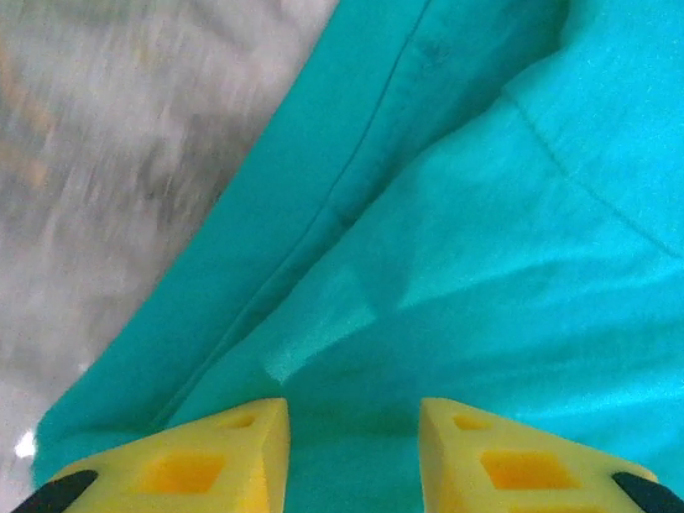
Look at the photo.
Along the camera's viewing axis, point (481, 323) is 10 cm out.
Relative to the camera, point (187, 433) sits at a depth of 8 cm.
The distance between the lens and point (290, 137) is 9 cm.
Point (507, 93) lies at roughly 10 cm from the camera.
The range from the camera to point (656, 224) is 11 cm.
